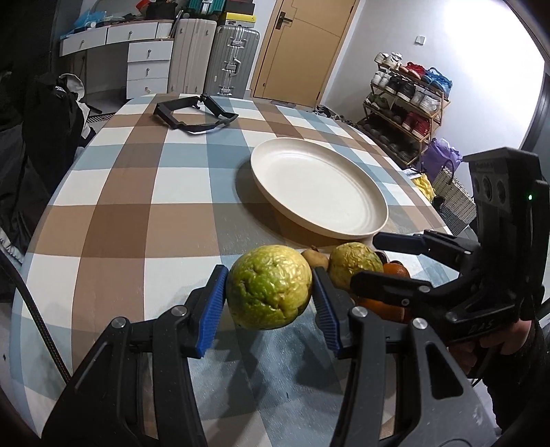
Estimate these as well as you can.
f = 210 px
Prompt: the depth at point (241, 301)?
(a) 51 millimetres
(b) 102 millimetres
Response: b

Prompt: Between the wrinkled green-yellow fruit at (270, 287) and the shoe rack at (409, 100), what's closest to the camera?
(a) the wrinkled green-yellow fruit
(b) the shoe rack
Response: a

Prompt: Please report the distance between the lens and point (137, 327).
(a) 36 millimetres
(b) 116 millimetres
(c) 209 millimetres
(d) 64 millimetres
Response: d

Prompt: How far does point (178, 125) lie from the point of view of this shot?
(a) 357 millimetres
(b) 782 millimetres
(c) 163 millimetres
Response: a

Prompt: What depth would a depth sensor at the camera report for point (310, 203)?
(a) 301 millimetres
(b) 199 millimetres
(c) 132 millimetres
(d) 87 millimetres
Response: a

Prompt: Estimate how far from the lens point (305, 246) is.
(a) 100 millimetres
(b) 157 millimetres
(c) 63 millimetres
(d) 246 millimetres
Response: d

